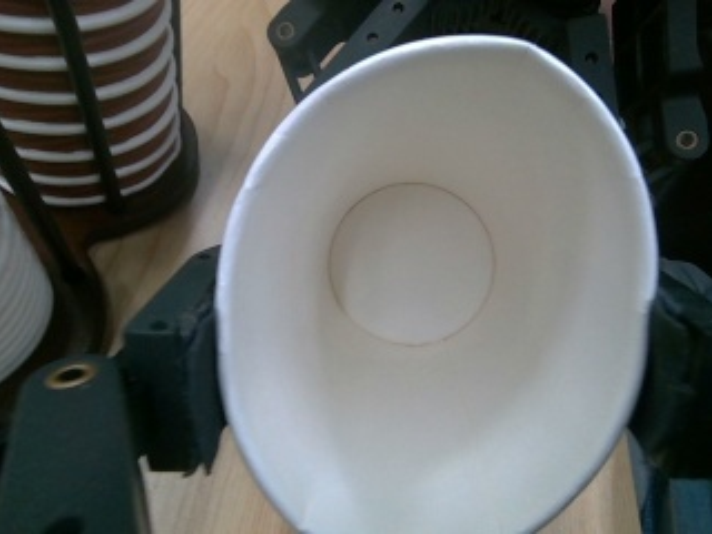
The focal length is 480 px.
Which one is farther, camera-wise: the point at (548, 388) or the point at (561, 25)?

point at (561, 25)

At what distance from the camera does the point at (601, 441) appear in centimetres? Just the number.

7.5

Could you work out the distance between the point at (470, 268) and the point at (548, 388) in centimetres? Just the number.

4.1

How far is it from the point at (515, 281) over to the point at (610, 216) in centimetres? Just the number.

3.1

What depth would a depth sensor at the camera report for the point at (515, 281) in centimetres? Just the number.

10.6

